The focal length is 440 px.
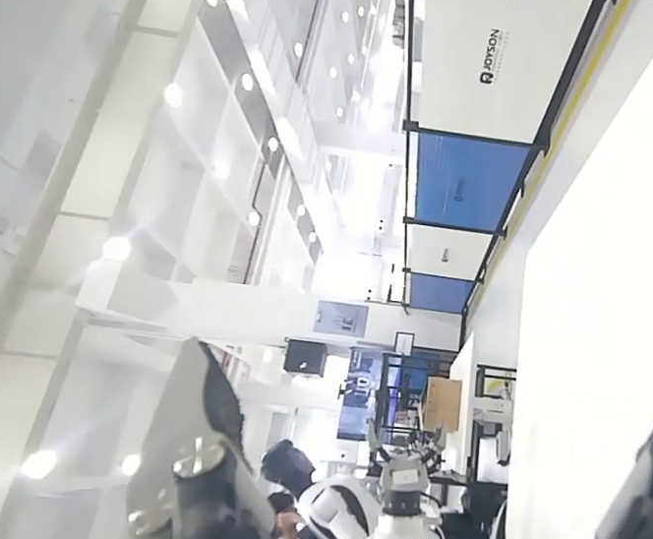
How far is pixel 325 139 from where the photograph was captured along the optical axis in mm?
5801

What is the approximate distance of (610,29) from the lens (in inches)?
80.28

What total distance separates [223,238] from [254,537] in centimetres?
530.9

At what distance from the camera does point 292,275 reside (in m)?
6.03

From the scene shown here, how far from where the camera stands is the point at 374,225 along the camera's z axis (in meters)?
5.86

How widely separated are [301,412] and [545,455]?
16.551 feet

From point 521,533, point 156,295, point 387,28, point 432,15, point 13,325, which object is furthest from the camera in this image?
point 387,28

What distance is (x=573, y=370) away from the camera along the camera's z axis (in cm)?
55.1

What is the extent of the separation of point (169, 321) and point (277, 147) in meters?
2.50

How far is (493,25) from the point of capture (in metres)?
2.27

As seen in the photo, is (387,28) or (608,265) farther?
(387,28)

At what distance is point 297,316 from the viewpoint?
4724 mm

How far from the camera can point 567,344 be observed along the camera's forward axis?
1.943 ft

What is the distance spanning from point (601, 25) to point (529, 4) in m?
0.42

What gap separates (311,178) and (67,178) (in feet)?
8.37

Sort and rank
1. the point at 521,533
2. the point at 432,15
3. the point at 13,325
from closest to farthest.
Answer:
the point at 521,533, the point at 432,15, the point at 13,325

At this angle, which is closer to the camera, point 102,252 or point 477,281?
point 102,252

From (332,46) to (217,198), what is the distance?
7.478ft

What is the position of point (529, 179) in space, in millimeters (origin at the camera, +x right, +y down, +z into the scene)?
(1580, -723, 3222)

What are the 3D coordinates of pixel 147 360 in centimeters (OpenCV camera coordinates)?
(-146.7, 84.2, 457.0)

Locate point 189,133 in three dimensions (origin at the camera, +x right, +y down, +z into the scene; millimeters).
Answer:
(-1078, -1168, 4600)

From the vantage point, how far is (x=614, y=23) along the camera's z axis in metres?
2.00
